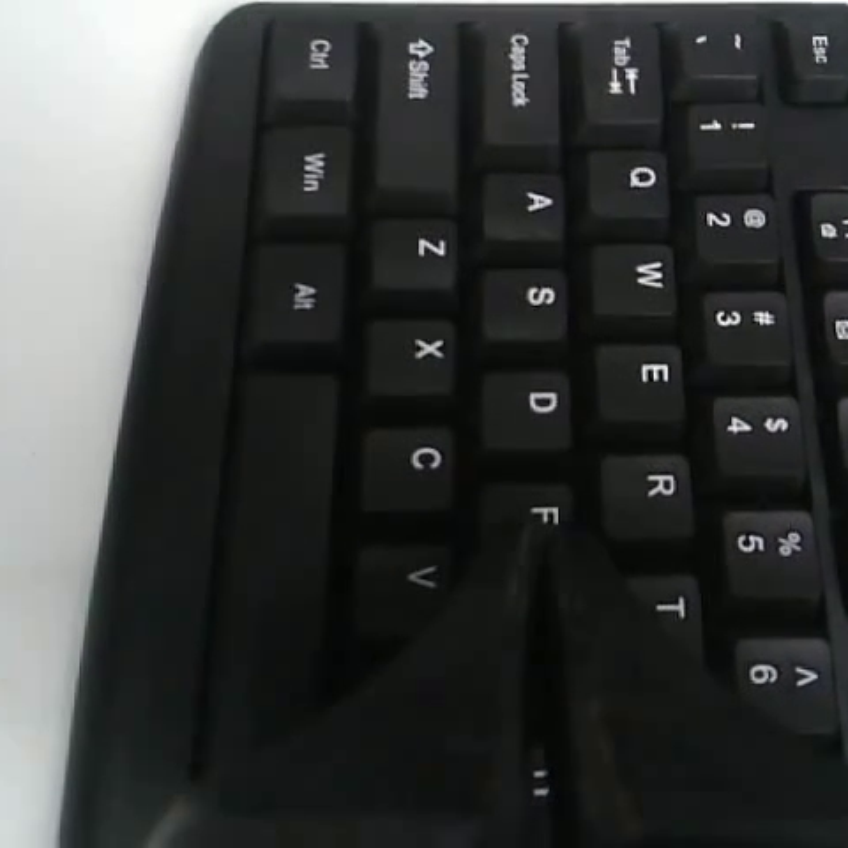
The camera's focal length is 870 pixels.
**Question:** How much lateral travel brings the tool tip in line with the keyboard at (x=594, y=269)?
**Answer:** right 1.0cm

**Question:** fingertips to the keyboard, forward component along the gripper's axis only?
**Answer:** 4.9cm

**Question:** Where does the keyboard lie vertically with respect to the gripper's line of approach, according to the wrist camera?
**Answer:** up 4.0cm

